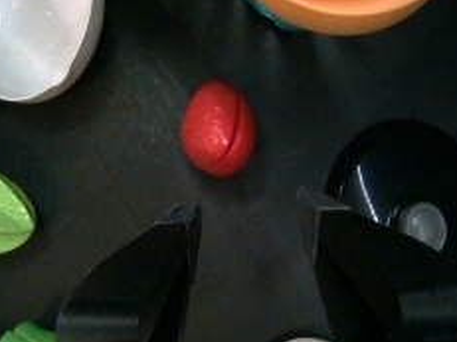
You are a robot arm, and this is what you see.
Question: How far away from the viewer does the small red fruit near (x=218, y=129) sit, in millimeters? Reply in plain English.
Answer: The small red fruit near (x=218, y=129) lies at roughly 200 mm from the camera.

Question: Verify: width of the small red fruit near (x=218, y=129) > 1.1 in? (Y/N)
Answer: Y

